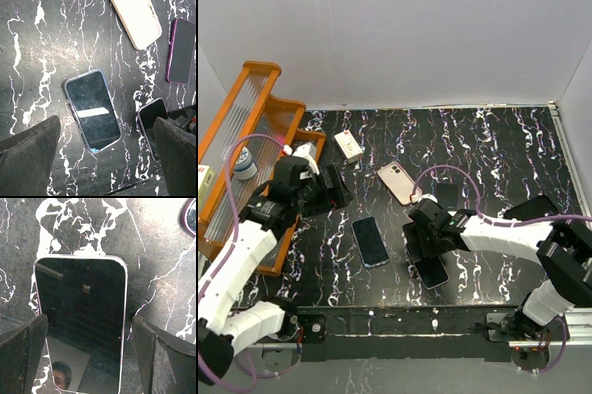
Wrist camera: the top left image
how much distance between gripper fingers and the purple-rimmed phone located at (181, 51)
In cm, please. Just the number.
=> 33.8
